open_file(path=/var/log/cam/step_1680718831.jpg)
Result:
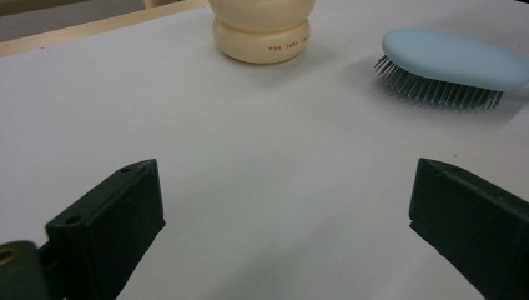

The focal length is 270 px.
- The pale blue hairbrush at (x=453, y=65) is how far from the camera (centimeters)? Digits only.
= 21.2
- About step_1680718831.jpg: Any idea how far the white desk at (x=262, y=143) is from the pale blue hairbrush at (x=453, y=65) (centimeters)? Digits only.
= 16.3
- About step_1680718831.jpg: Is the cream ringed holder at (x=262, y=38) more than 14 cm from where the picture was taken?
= yes
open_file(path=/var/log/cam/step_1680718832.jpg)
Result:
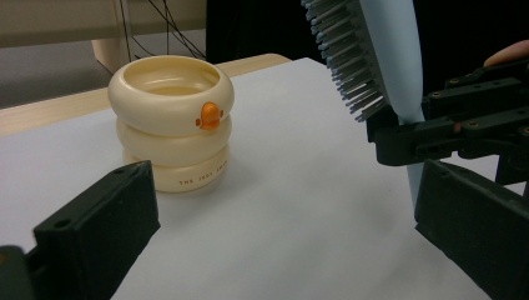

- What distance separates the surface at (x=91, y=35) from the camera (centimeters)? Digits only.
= 139.1
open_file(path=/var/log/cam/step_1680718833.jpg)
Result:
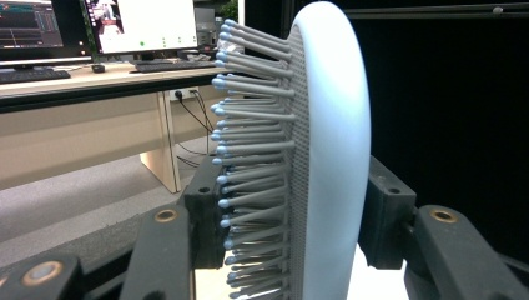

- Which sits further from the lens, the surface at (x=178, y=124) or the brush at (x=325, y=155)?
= surface at (x=178, y=124)
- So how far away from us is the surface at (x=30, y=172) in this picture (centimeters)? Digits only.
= 120.3
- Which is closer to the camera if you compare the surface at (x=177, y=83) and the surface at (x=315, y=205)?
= surface at (x=315, y=205)
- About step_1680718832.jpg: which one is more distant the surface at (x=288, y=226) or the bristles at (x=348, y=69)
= surface at (x=288, y=226)
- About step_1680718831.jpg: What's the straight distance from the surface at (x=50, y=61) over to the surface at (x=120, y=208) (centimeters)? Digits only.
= 28.7
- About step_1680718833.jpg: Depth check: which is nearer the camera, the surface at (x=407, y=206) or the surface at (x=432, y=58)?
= surface at (x=407, y=206)
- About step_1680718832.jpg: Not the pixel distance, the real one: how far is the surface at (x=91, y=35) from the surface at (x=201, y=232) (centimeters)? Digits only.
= 158.1
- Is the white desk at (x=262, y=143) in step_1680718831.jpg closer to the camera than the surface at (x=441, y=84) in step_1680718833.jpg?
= yes
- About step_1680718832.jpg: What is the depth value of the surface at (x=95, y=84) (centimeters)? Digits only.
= 168.7
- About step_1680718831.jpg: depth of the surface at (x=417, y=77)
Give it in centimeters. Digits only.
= 24.0
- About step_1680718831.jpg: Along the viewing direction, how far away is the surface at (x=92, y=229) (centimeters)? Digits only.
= 6.1
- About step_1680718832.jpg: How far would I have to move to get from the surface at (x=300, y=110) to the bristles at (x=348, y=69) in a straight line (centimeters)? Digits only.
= 28.2
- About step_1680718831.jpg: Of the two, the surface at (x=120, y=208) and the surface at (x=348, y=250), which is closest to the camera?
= surface at (x=120, y=208)
